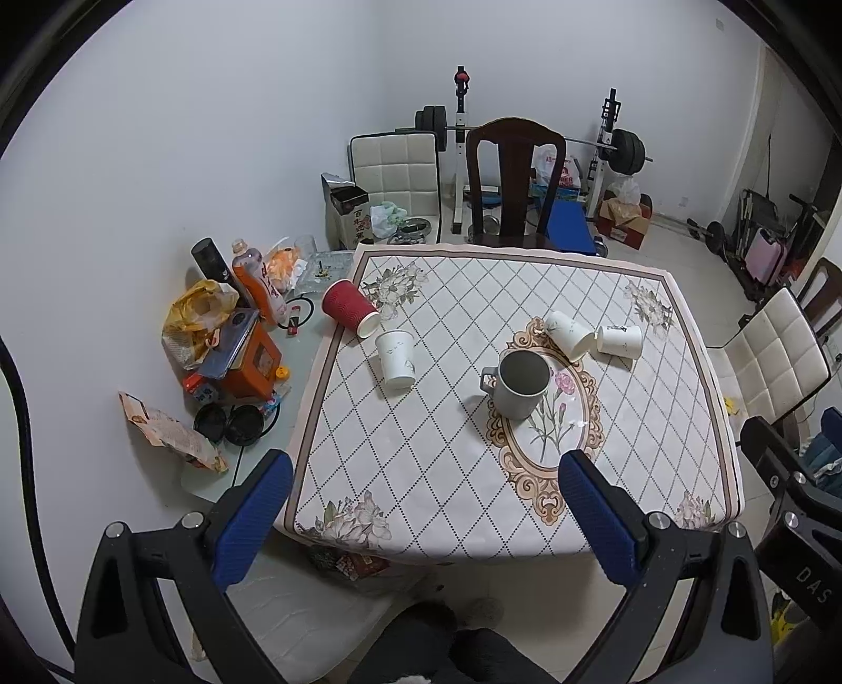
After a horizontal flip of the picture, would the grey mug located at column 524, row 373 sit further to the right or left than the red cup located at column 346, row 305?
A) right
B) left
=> B
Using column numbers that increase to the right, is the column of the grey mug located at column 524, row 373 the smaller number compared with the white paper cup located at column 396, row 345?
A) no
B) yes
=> A
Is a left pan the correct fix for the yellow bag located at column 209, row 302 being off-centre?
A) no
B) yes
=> B
